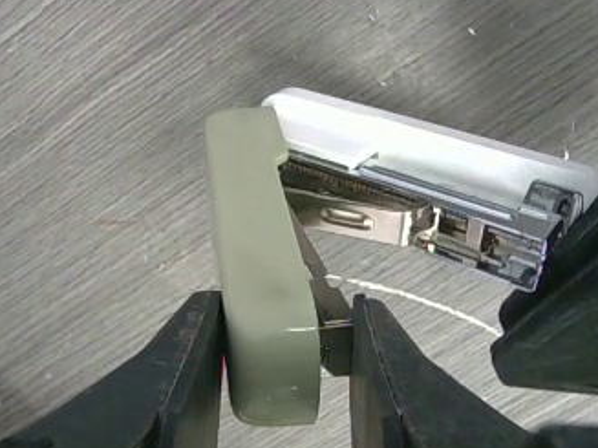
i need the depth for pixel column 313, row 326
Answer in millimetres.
roughly 126 mm

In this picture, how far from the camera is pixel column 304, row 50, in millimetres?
roughly 248 mm

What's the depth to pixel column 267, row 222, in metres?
roughly 0.153 m

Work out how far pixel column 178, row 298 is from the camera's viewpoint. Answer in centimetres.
roughly 27.2 cm

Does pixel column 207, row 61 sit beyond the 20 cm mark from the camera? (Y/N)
Y

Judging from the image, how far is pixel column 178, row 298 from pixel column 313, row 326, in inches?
roughly 6.1 in

